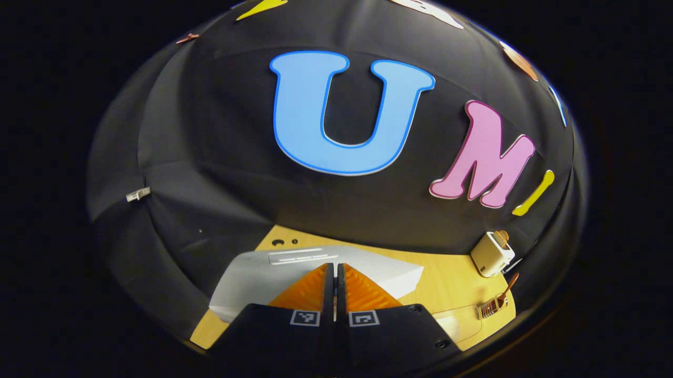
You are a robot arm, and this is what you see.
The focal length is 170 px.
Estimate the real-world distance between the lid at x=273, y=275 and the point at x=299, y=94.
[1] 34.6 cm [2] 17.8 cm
[1] 34.6 cm
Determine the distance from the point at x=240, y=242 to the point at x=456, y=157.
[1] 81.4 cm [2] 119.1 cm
[1] 81.4 cm
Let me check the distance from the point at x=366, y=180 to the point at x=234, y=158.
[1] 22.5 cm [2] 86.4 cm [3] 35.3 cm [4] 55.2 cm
[3] 35.3 cm
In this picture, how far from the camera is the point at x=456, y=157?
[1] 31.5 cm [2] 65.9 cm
[1] 31.5 cm
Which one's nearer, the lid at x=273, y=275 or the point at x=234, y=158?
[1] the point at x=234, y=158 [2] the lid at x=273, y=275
[2] the lid at x=273, y=275
